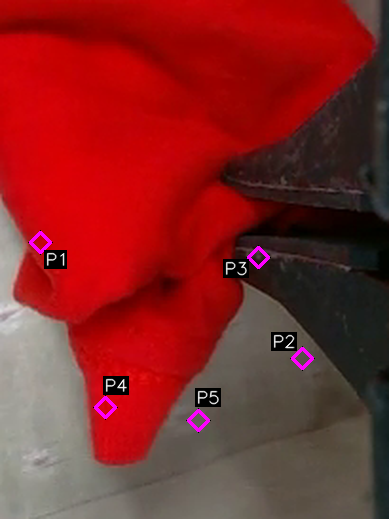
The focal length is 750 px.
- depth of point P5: 8 inches.
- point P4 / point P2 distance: 4 inches.
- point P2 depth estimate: 8 inches.
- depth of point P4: 5 inches.
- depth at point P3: 5 inches.
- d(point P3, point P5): 4 inches.
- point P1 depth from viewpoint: 5 inches.
